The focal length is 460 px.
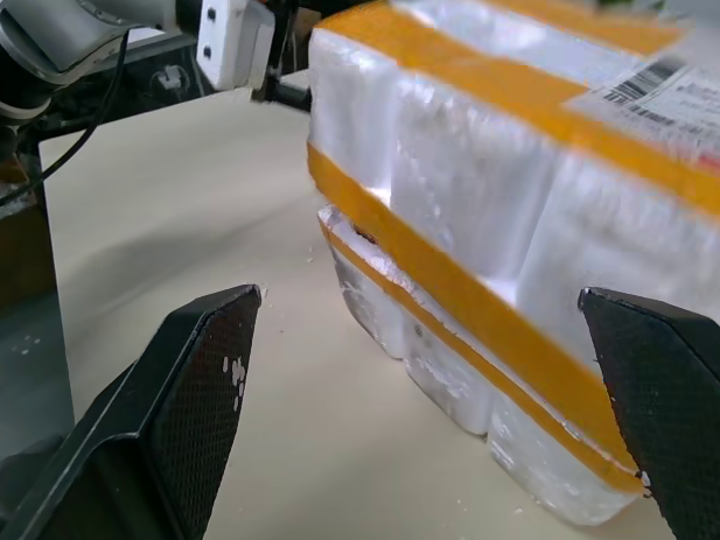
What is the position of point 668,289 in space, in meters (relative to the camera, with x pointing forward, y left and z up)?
(0.125, -0.084, -0.005)

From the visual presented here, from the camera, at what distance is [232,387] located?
0.082m

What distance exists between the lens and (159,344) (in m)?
0.069

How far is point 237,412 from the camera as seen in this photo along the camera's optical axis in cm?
8.5

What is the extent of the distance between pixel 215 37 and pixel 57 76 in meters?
0.147

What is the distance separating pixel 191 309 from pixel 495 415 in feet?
0.713

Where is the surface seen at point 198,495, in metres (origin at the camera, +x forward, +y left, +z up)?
(0.068, 0.024, -0.034)

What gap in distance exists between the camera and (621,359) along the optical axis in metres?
0.087

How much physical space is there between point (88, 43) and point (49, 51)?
27 mm

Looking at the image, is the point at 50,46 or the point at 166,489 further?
the point at 50,46

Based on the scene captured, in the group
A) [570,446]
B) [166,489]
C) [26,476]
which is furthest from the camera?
[26,476]

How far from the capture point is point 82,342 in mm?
403

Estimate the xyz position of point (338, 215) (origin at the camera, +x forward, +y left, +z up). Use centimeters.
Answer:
(32.4, 1.5, 3.8)

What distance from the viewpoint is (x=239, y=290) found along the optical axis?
0.094 meters

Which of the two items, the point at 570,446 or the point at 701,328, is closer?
the point at 701,328

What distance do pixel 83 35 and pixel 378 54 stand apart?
0.227 meters

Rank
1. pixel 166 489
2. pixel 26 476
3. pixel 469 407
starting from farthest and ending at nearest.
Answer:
pixel 26 476 → pixel 469 407 → pixel 166 489

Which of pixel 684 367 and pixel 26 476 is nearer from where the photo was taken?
pixel 684 367

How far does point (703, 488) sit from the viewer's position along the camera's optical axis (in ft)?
0.215

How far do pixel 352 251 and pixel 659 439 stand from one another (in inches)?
9.44

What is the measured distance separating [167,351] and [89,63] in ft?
1.120

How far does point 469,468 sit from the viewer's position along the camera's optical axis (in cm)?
29.4

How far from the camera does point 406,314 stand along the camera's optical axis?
0.937ft
